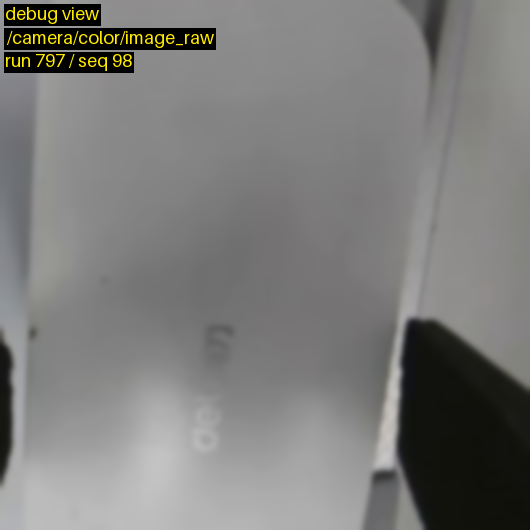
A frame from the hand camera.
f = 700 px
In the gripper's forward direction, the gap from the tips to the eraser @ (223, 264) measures 0.009 m.
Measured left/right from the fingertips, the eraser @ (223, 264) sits 0.004 m to the right.
